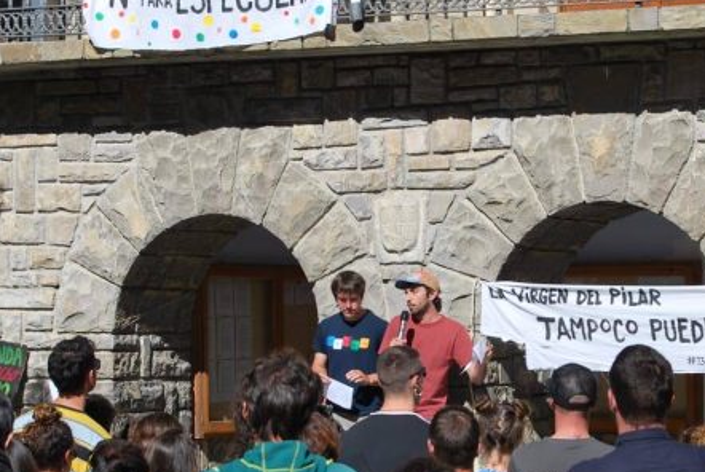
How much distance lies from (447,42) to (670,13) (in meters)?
1.40

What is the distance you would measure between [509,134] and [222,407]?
3.61 metres

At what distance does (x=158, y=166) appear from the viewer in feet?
41.6

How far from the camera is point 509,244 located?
1163 centimetres

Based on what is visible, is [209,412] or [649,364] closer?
[649,364]

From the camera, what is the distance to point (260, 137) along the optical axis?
12.4m

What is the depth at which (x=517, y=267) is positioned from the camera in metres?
11.8

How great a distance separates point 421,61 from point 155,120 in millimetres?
1922

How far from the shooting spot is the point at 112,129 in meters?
12.9

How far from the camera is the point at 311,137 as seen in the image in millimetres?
12276

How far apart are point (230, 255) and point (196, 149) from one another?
7.22 feet

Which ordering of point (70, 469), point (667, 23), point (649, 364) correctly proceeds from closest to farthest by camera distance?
point (649, 364)
point (70, 469)
point (667, 23)

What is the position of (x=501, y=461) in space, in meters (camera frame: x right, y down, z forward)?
(0.62, 0.94, 8.00)

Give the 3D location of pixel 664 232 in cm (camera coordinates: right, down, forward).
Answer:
(229, -3, 1407)

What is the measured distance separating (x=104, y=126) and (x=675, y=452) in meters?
7.71

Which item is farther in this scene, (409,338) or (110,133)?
(110,133)

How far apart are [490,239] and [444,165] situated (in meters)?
0.57

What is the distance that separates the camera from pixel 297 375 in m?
5.65

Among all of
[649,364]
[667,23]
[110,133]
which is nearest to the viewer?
[649,364]

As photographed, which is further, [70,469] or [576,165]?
[576,165]

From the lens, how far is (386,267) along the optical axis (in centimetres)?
1196

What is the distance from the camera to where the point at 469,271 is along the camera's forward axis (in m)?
11.7

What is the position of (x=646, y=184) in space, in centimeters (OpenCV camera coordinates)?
(172, -30, 1125)
